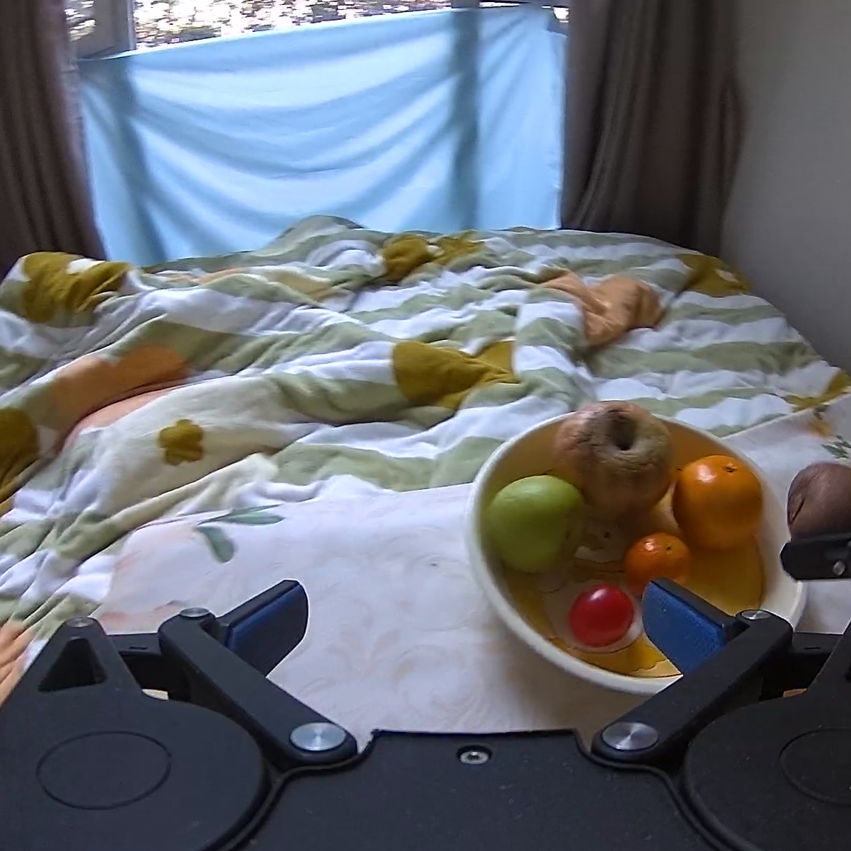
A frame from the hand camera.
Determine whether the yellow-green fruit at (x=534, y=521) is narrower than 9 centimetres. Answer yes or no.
Yes

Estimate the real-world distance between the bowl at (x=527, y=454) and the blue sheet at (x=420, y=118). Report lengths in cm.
123.4

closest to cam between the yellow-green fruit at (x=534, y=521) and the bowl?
yellow-green fruit

